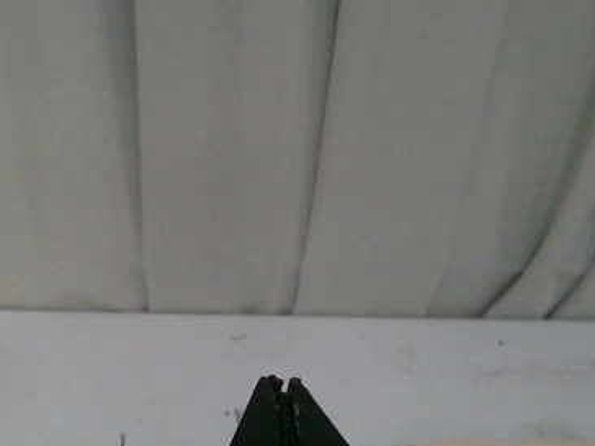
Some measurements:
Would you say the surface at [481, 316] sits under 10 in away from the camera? no
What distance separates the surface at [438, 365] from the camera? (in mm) 513 mm
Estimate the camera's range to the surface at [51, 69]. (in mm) 383 mm
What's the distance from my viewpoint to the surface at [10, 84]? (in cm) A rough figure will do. 38 cm
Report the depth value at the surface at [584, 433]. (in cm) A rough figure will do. 47 cm
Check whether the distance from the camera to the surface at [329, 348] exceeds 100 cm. no
